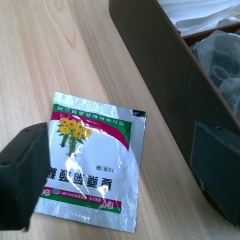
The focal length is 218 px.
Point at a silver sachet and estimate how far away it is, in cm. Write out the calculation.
Location: (91, 160)
Opposite edges: (85, 222), (103, 103)
Apparent span = √((103 - 85)² + (222 - 103)²) = 120 px
Actual span ≈ 8.3 cm
Depth = focal length · actual span / apparent span = 218 · 8.3 / 120 = 15.1 cm
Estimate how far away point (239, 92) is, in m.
0.115
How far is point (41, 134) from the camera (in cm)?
8.7
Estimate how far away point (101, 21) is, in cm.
20.7
